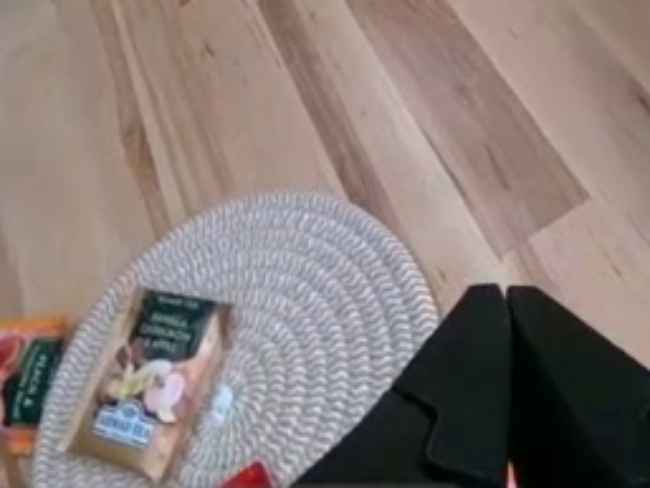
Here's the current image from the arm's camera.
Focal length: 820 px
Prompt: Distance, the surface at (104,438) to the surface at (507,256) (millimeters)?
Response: Straight line: 186 mm.

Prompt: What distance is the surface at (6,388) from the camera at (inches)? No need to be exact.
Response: Depth: 17 in.

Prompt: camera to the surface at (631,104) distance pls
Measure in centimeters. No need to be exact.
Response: Close to 32 cm.

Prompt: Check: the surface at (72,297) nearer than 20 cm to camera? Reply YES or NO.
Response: NO

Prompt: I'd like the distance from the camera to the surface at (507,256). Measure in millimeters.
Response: It's roughly 317 mm from the lens.

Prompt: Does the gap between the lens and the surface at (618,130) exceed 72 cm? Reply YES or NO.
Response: NO

